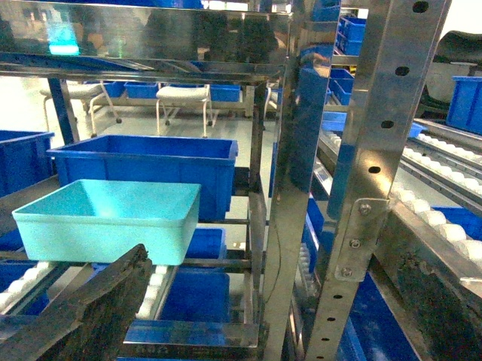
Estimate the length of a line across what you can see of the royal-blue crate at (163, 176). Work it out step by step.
Actual span ≈ 47.4 cm
Edge pixels: (58, 171), (233, 180)
Span in pixels = √((233 − 58)² + (180 − 171)²) = 175 px
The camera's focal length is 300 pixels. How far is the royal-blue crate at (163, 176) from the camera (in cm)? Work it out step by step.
Depth = focal length × actual span / span in pixels = 300 × 47.4 / 175 = 81.3 cm
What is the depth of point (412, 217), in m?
0.32
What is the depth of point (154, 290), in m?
0.54
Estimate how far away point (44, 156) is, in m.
1.03
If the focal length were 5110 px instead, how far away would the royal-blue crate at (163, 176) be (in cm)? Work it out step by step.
Depth = focal length × actual span / span in pixels = 5110 × 47.4 / 175 = 1384.1 cm
